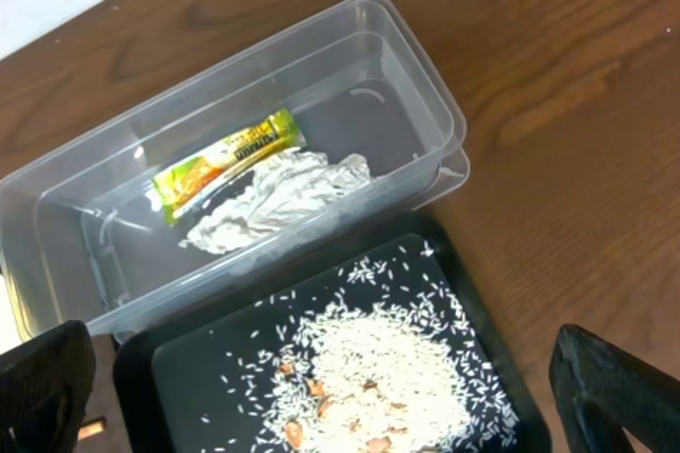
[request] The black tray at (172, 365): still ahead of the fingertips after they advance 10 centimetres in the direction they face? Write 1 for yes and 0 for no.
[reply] 1
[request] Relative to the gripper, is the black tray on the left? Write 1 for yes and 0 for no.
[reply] 1
